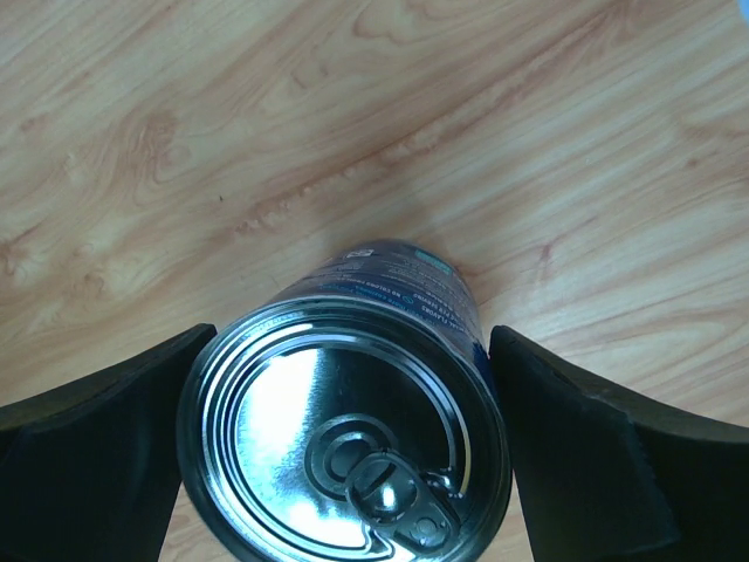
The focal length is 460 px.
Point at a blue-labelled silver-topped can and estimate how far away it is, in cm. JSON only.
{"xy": [342, 430], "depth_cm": 11.0}
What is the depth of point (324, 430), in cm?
11.0
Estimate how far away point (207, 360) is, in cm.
10.8
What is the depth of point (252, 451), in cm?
11.2
